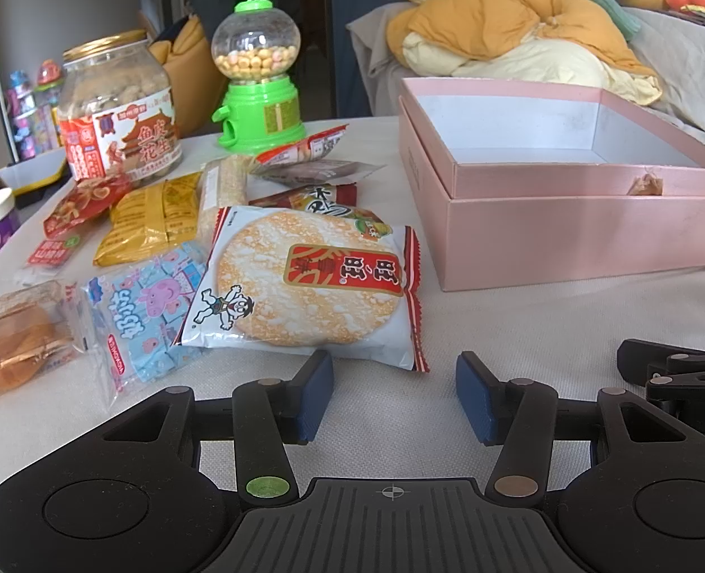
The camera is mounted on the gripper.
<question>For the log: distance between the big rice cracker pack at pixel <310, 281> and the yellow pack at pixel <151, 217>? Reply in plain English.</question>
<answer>Close to 14.1 centimetres.</answer>
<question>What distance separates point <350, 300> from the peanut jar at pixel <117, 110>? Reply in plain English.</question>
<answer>Roughly 28.0 centimetres in a straight line.</answer>
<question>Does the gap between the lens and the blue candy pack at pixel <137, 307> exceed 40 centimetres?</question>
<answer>Nope</answer>
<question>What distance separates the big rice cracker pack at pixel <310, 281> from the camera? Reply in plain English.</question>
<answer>Somewhere near 17.5 centimetres.</answer>
